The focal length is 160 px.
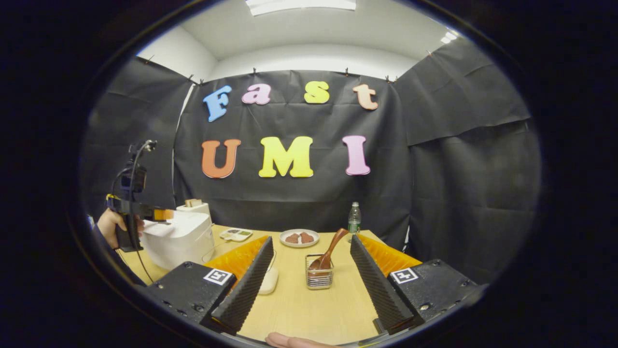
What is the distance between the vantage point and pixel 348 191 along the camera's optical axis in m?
0.963

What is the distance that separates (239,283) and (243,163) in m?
0.980

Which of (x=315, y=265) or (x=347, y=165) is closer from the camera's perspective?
(x=315, y=265)

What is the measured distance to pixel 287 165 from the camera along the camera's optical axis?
96.9 centimetres

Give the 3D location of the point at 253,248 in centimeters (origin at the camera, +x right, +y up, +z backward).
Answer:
(-4.9, -7.0, -11.6)

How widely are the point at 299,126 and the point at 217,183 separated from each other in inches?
27.78

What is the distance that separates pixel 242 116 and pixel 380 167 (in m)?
1.050

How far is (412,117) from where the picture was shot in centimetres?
87.4

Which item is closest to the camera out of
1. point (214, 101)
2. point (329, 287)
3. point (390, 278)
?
point (390, 278)

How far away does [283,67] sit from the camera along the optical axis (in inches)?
38.32

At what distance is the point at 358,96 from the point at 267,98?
68.3 centimetres

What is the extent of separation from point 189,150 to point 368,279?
125.9 cm

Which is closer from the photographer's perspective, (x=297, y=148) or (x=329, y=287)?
(x=329, y=287)

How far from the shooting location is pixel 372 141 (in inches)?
37.99

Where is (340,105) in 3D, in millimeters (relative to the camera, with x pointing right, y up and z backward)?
(219, 594, -996)

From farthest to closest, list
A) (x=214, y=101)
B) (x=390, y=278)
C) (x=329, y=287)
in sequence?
(x=214, y=101), (x=329, y=287), (x=390, y=278)

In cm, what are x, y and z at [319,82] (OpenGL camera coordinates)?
(7.7, 83.5, -98.8)

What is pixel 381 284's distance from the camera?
6.3cm

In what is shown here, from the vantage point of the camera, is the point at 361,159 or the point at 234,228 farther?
the point at 361,159

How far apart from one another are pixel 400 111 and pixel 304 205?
108.7 centimetres

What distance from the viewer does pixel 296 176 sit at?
3.170ft

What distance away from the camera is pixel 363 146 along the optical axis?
0.974 m

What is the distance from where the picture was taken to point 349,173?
961 millimetres
